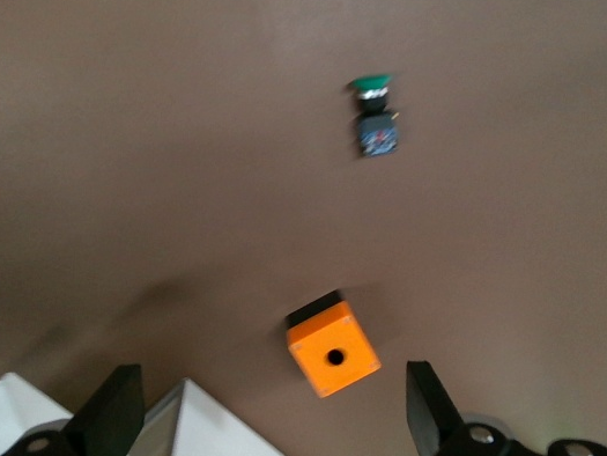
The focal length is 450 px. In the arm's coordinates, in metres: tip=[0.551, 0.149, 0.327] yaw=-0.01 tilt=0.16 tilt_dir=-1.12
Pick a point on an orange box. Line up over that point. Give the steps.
Orange box: at (331, 348)
Spot straight below the gripper: (268, 183)
Offset right in the picture ≈ 0.061 m
Offset up in the picture ≈ -0.170 m
Picture right, in the arm's axes = (cos(yaw), sin(yaw)) = (cos(-0.01), sin(-0.01)) = (1.000, -0.010)
Picture up, in the arm's axes = (-sin(yaw), cos(yaw)) = (0.010, 1.000)
Move = offset right × picture right + offset up × picture up = 0.061 × (1.000, -0.010) + (-0.170) × (0.010, 1.000) = (0.059, -0.171) m
Goal = tip + move = (0.551, 0.149) + (0.059, -0.171) = (0.610, -0.022) m
Distance to move = √(0.059² + (-0.171)²) = 0.181 m
Lined up before moving (within 0.02 m)? 0.181 ≥ 0.02, so no
